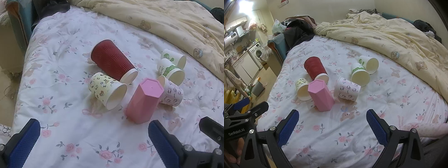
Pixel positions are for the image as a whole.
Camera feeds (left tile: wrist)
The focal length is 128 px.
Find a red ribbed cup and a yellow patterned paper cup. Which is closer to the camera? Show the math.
Red ribbed cup: pixel (112, 60), depth: about 32.9 cm
Yellow patterned paper cup: pixel (106, 91), depth: about 26.0 cm
Compare the depths: 26.0 < 32.9
Answer: yellow patterned paper cup
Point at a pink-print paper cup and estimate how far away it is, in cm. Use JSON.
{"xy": [172, 94], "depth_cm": 26.4}
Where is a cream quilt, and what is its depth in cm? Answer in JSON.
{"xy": [176, 13], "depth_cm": 65.3}
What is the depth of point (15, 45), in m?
0.687
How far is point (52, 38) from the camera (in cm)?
48.7
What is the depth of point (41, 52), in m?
0.421
